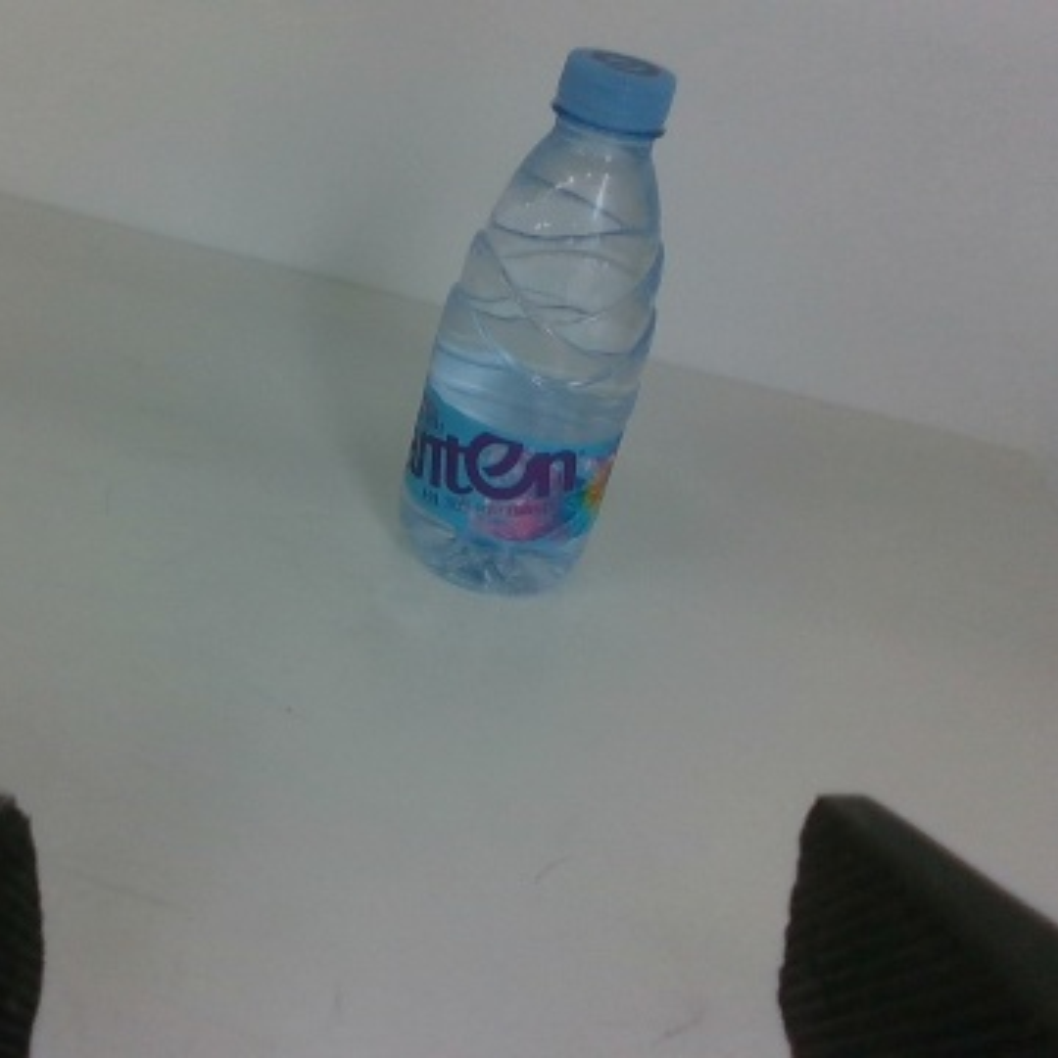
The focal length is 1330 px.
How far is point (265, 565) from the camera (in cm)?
42.4
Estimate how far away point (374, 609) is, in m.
0.41
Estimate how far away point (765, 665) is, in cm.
42.8
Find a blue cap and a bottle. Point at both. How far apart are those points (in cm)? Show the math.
Blue cap: pixel (618, 89), depth: about 35.4 cm
Bottle: pixel (545, 333), depth: about 38.1 cm
Difference across the image: about 6.3 cm
Depth difference = 38.1 - 35.4 = 2.7 cm
Distance = sqrt(difference across the image^2 + depth difference^2) = sqrt(6.3^2 + 2.7^2) = 6.9 cm
